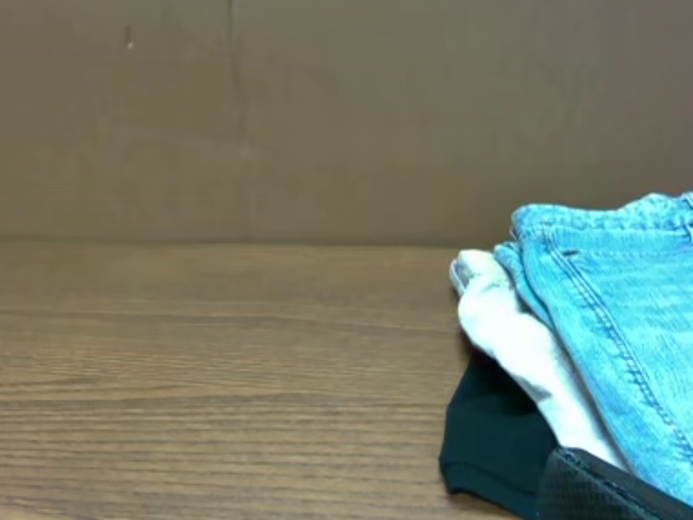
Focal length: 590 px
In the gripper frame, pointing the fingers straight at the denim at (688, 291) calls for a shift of 260 mm right and 95 mm down.
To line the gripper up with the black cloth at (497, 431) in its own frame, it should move 134 mm right and 159 mm down.
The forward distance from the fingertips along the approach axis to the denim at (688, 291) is 251 mm.
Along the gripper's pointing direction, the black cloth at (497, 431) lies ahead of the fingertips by 199 mm.
